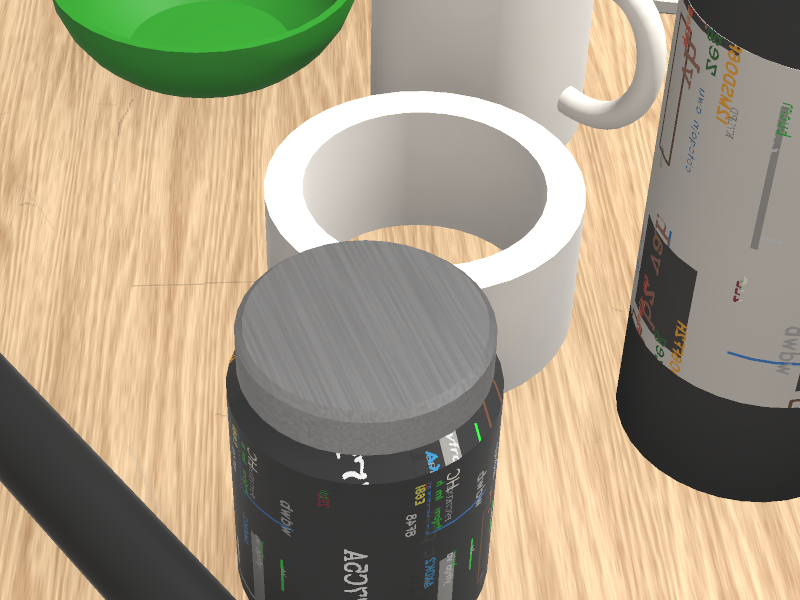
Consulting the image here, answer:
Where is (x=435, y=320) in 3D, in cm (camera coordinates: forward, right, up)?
(40.3, 0.9, -0.5)

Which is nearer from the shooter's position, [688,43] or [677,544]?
[688,43]

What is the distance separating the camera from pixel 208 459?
19.49 inches

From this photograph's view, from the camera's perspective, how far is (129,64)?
591mm

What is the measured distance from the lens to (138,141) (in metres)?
0.608

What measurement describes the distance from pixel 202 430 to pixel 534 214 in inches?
5.04

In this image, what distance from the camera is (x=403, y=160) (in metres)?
0.557

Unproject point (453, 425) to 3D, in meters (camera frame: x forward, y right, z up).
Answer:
(0.392, 0.013, -0.030)

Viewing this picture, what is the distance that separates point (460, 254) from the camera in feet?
1.857

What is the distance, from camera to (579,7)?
1.874ft

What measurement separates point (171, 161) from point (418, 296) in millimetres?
215

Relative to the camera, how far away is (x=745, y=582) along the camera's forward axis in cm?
46.6

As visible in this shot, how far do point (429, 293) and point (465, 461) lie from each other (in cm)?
4.2

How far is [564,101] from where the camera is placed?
0.590 metres

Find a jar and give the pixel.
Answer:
(364, 427)

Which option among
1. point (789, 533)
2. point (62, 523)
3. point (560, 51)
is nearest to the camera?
point (62, 523)

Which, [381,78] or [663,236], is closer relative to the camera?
[663,236]

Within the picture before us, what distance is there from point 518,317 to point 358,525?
0.388ft
